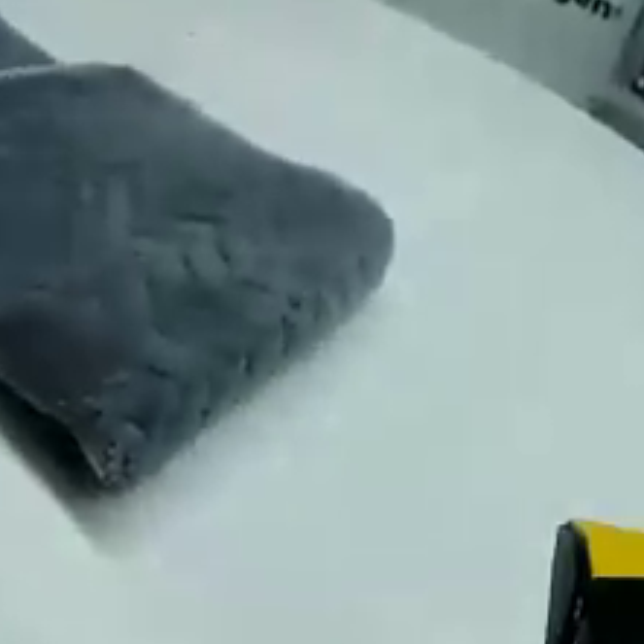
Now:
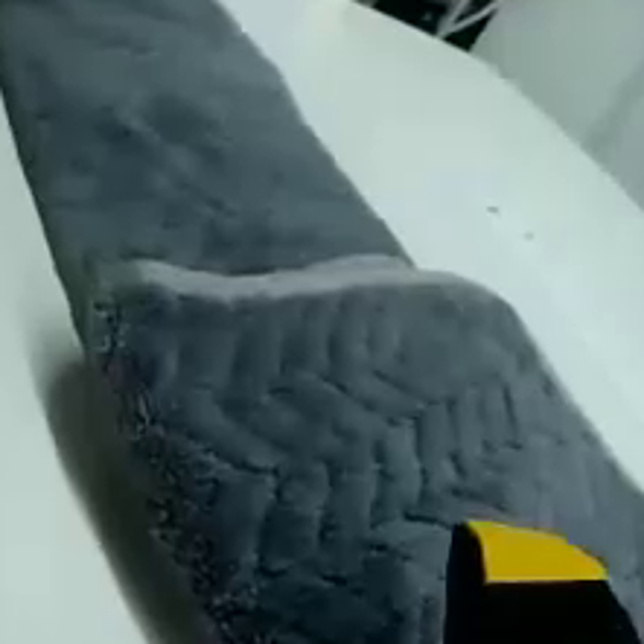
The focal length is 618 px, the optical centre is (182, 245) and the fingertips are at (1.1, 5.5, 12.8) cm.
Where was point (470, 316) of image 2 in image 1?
[97, 83]
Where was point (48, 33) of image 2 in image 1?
out of view
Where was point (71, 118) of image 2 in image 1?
out of view
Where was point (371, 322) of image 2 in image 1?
[11, 102]
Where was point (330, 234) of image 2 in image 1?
[0, 70]
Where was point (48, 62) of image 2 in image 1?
out of view
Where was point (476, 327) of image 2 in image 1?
[104, 89]
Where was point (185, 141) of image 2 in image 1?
out of view
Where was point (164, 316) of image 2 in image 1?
out of view
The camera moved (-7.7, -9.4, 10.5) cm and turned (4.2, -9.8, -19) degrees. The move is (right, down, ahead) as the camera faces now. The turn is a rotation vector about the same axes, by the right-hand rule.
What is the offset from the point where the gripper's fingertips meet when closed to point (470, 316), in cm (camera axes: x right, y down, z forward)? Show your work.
Match in image 1: (97, 83)
Lens distortion: too large to triangulate
Depth by eye ≈ 20.6 cm
Right of the camera ≈ 10.4 cm
Down from the camera ≈ 2.6 cm
From the fingertips = (right, down, depth) - fingertips = (10.4, 2.6, 20.6) - (1.1, 5.5, 12.8) = (9.3, -2.9, 7.8) cm
If I closed now, would that point be between the fingertips? no
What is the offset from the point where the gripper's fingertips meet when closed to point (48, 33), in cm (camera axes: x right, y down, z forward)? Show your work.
Match in image 1: out of view, so can't triangulate
Depth by eye ≈ 30.7 cm
Right of the camera ≈ -7.1 cm
Down from the camera ≈ -11.2 cm
From the fingertips = (right, down, depth) - fingertips = (-7.1, -11.2, 30.7) - (1.1, 5.5, 12.8) = (-8.2, -16.7, 17.9) cm
If I closed now, would that point be between the fingertips? no
